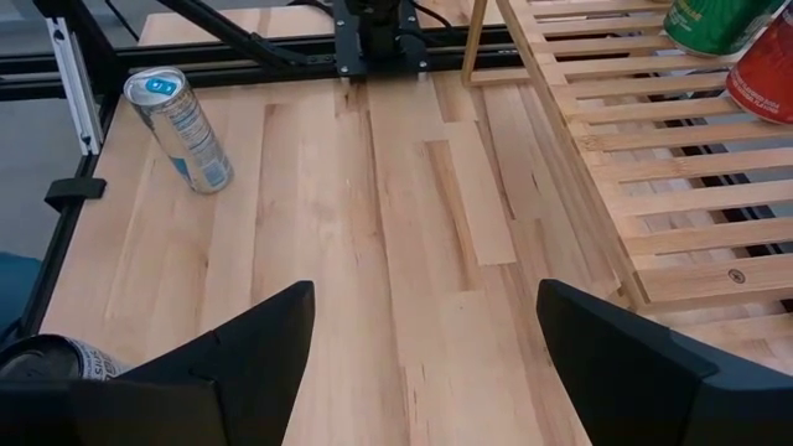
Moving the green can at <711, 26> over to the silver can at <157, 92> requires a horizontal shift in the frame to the left.
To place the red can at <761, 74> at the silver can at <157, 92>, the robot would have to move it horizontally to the left in the image.
